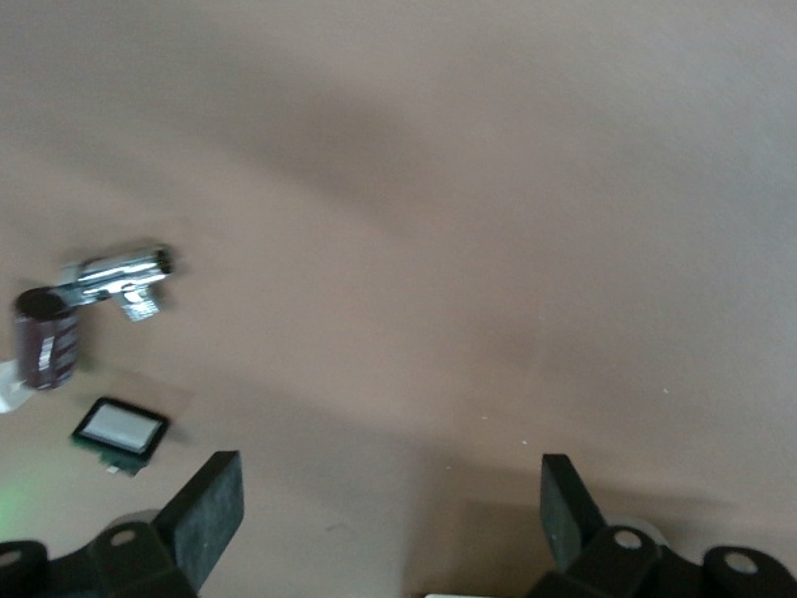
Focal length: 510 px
Lateral offset direction of the dark cylinder near (49, 343) relative to the TCP: left or right?
A) right
B) left
B)

